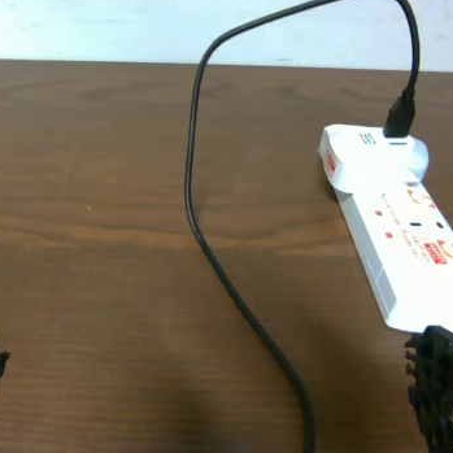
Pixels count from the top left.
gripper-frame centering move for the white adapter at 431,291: right 5.2 inches, down 2.5 inches
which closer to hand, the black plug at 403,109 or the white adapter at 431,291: the white adapter
